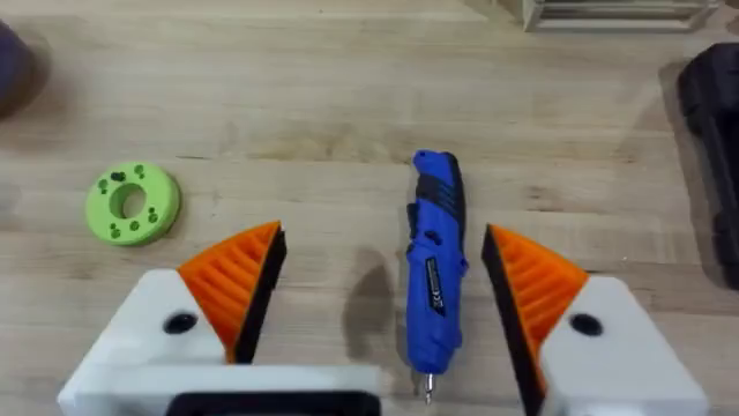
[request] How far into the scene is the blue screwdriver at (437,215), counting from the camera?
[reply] About 39 centimetres.
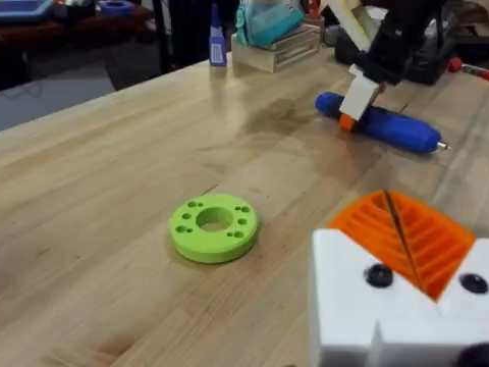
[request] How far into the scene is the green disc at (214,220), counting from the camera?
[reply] About 40 centimetres.
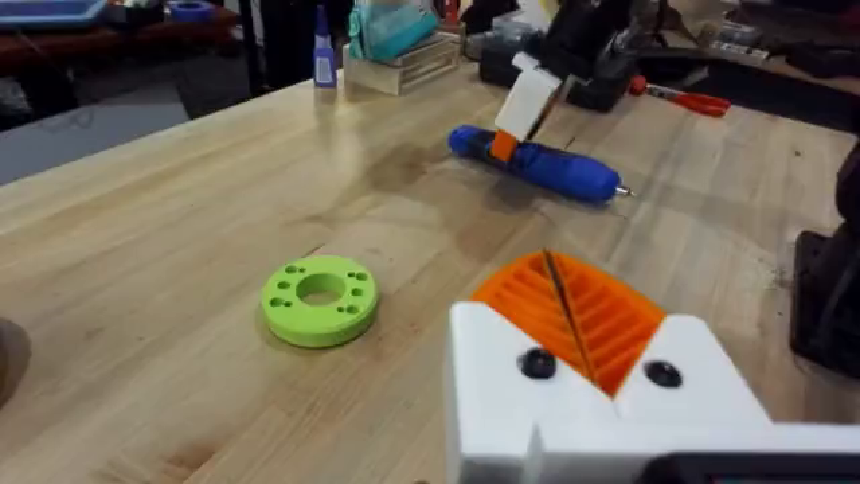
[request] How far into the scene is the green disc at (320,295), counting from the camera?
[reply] About 40 centimetres.
